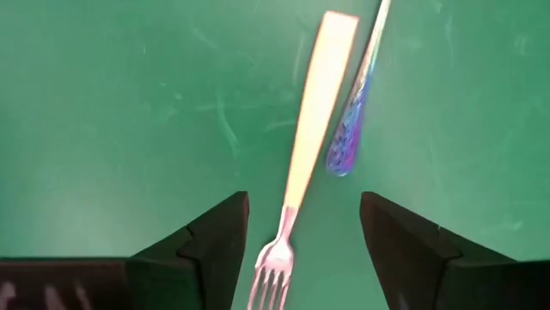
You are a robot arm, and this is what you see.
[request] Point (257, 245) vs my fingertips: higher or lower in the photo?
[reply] Point (257, 245) is lower in the photo.
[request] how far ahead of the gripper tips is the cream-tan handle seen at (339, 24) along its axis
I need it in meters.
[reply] Looks like 0.08 meters.
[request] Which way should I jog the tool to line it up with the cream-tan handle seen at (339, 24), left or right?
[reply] Right!
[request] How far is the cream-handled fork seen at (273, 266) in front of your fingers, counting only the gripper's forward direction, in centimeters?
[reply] 6 centimeters more.
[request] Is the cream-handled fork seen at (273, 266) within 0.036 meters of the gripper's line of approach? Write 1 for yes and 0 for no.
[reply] 0
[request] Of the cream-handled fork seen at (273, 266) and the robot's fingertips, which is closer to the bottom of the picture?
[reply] The cream-handled fork seen at (273, 266) is closer to the bottom edge than the robot's fingertips.
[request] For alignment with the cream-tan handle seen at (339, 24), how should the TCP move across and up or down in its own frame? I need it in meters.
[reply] To line the gripper up with the cream-tan handle seen at (339, 24) in its own frame, it should move 0.02 meters right and 0.07 meters up.
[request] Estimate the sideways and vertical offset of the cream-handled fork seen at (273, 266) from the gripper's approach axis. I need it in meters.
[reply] It's 0.01 meters left and 0.08 meters down in the gripper's frame.
